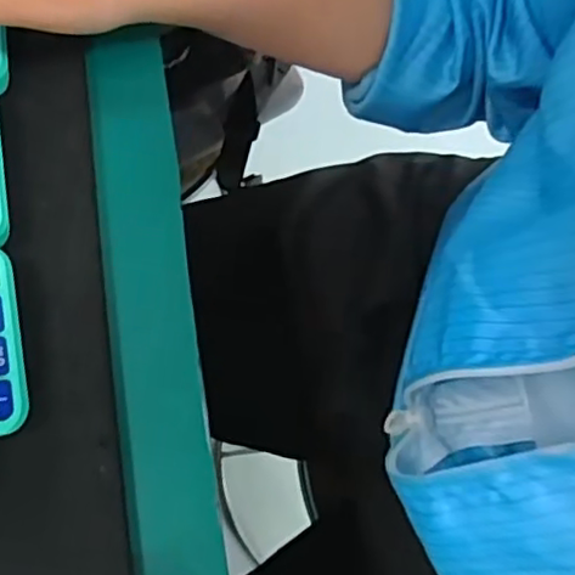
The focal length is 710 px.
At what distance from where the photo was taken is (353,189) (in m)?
0.491

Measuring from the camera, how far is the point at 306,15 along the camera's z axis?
1.165 ft

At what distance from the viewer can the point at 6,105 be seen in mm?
301

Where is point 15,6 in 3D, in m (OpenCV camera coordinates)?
(-0.110, -0.113, 0.259)

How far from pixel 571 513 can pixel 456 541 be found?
0.129ft

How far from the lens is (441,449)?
0.313 meters

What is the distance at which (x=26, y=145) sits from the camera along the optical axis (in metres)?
0.302

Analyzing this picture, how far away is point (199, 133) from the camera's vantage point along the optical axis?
635 millimetres

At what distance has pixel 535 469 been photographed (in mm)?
232

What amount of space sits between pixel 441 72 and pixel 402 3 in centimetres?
4.1

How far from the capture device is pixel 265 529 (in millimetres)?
969

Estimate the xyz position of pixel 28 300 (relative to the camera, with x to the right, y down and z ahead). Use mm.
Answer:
(-110, 5, 287)

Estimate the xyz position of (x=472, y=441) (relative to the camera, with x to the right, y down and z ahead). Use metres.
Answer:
(0.074, 0.062, 0.329)

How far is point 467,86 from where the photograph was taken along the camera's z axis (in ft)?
1.289
